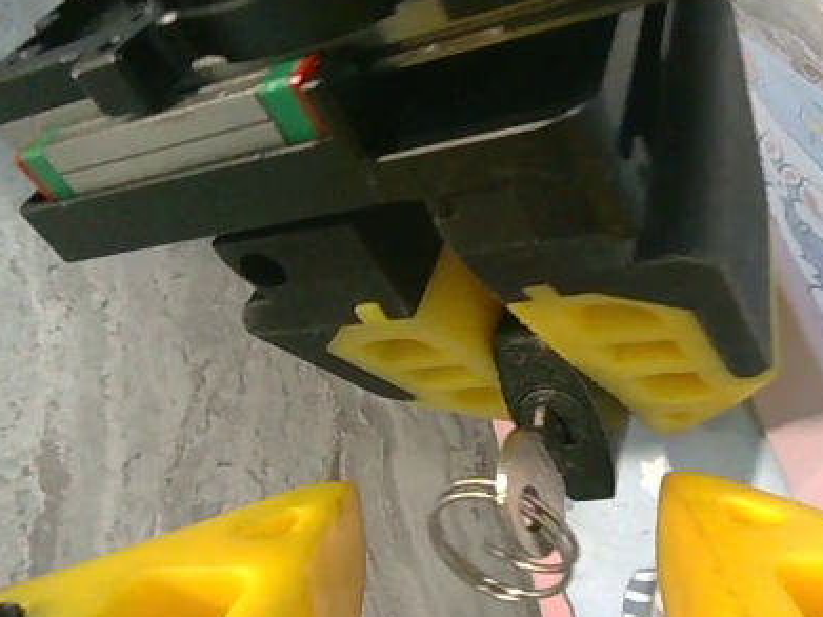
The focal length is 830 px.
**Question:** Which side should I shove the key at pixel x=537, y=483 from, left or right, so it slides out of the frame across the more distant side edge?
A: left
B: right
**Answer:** B: right

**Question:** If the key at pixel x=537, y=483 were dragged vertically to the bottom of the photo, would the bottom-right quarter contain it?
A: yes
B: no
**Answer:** A: yes

